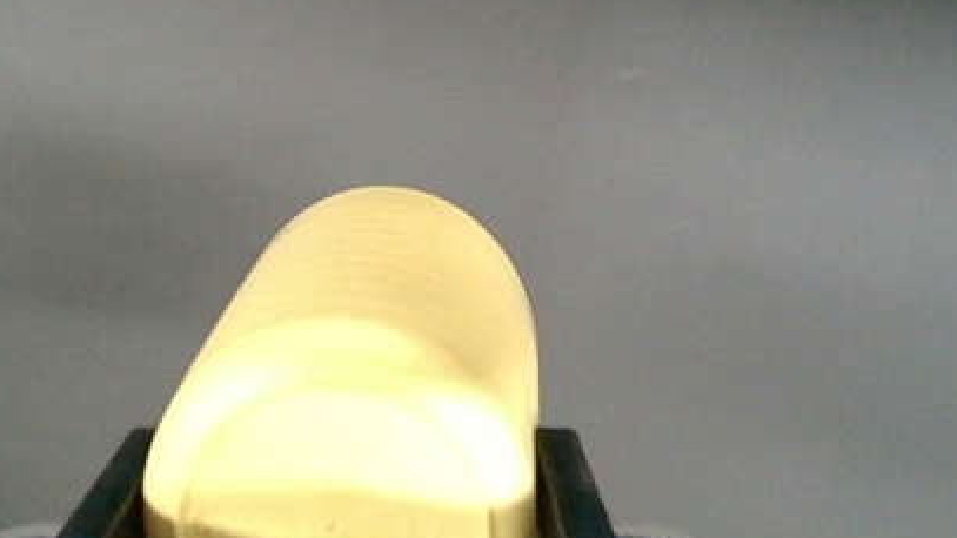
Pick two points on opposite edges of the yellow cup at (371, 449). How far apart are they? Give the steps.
Physical size: about 5.6 cm
Edges: (155, 441), (533, 455)
Apparent size = sqrt((533 - 155)^2 + (455 - 441)^2) = 378 px
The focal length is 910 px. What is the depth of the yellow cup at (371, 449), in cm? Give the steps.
Depth = focal length * physical size / apparent size = 910 * 5.6 / 378 = 13.5 cm
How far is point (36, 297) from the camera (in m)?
0.487
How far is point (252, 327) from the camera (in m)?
0.139
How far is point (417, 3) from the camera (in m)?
0.452
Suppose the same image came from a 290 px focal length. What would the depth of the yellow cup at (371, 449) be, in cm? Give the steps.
Depth = focal length * physical size / apparent size = 290 * 5.6 / 378 = 4.3 cm
